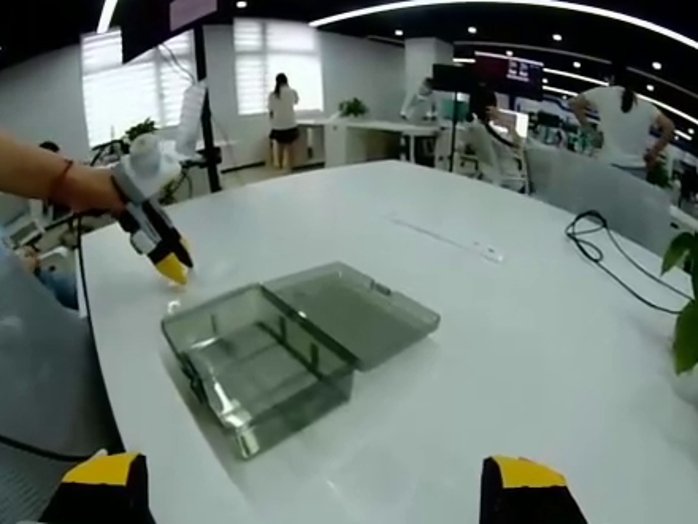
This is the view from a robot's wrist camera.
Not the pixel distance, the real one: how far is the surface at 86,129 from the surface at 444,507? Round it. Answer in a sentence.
From the surface at 86,129 to the surface at 444,507 it is 5.2 m.
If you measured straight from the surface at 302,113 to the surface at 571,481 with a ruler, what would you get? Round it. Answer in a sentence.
Between the surface at 302,113 and the surface at 571,481, the distance is 5.8 m.
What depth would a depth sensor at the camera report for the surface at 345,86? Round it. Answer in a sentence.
From the lens, the surface at 345,86 is about 5.5 m away.
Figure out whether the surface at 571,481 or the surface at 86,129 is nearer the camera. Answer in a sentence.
The surface at 86,129 and the surface at 571,481 differ in depth, and the closer of them is the surface at 571,481.
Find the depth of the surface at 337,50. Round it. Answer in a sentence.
From the lens, the surface at 337,50 is about 5.2 m away.
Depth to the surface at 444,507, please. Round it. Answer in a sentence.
By my estimate, the surface at 444,507 is 0.2 m from the camera.
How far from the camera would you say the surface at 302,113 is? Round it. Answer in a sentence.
The distance between the camera and the surface at 302,113 comes out to 5.2 m.
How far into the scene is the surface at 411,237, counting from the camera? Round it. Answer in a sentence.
From where the picture was taken, the surface at 411,237 is about 0.6 m away.
